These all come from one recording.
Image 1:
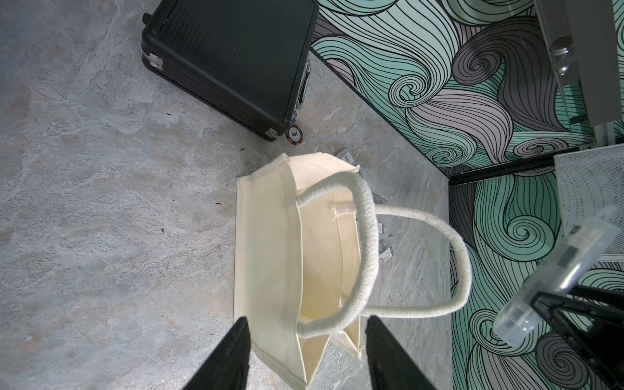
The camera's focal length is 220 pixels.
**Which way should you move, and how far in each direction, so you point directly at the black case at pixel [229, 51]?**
Left: 0.116 m / up: 0.125 m

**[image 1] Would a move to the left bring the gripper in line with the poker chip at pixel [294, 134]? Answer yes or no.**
Yes

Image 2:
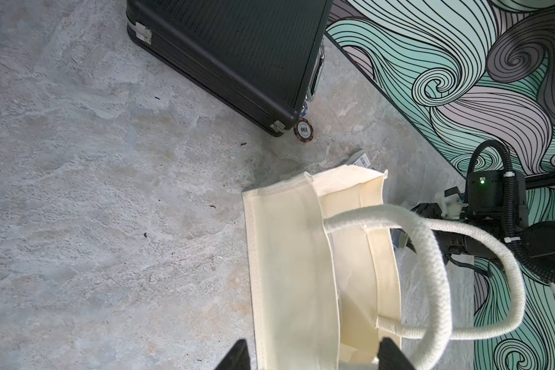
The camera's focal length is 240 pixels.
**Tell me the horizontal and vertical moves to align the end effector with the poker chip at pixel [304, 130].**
Left: 0.016 m / up: 0.011 m

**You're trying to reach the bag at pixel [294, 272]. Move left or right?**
Left

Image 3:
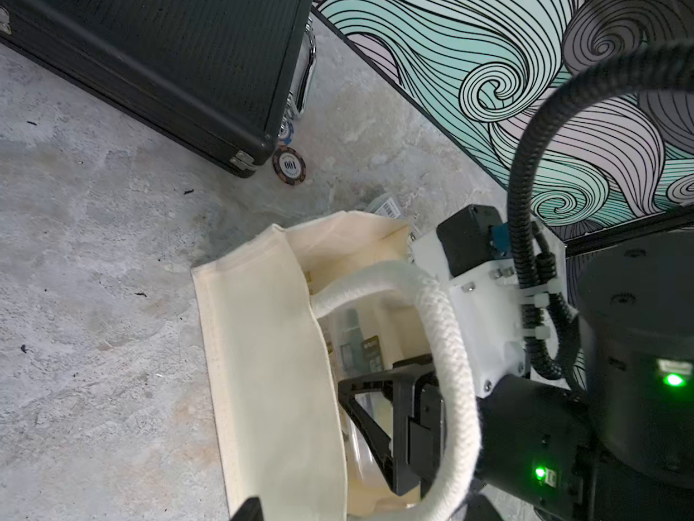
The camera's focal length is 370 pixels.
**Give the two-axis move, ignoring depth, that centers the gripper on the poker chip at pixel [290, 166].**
Left: 0.083 m / up: 0.018 m

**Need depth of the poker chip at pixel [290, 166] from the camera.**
About 0.418 m

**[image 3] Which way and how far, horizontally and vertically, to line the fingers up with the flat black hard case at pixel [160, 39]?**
Left: 0.158 m / up: 0.122 m

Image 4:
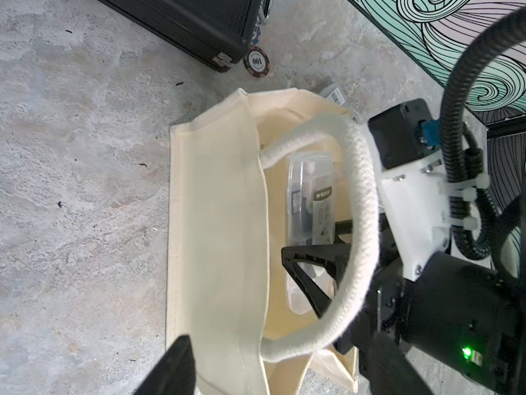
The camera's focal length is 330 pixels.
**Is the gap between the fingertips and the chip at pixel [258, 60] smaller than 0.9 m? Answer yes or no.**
Yes

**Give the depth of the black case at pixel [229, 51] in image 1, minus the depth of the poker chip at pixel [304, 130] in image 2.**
-0.102 m

